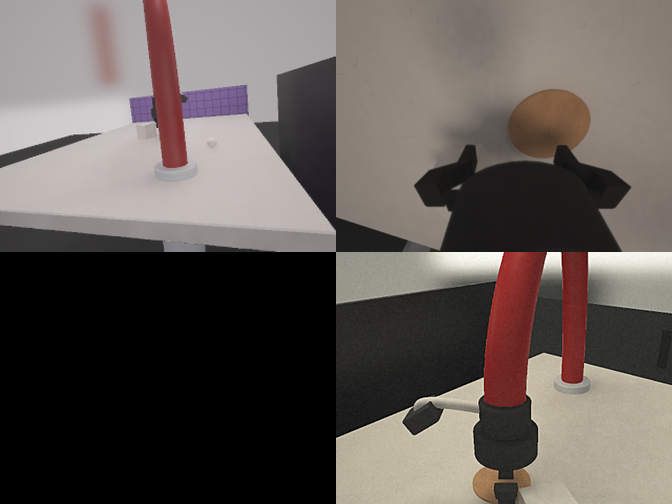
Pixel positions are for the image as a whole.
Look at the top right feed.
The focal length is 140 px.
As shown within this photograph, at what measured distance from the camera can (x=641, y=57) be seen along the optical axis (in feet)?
0.39

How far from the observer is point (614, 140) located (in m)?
0.17

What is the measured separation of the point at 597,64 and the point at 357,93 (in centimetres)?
24.1

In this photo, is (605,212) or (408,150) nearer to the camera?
(408,150)

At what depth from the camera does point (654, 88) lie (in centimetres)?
13.3

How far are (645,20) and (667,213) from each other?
0.33 m

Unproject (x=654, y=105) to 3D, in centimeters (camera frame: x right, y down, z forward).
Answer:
(15.3, -2.1, 14.3)

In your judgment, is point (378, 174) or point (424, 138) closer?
point (424, 138)

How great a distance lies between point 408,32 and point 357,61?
60mm

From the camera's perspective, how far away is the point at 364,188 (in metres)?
0.23

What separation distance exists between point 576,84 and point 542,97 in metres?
0.03

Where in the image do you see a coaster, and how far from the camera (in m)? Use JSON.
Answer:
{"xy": [549, 122], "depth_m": 0.151}

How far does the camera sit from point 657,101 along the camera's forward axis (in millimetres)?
140

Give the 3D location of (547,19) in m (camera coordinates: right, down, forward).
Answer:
(0.034, -0.083, 0.107)

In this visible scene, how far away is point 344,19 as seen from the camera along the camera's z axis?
0.359ft

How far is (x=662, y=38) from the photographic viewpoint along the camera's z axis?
0.11 metres

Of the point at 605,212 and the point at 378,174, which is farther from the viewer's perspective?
the point at 605,212

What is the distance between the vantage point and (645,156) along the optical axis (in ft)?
0.58
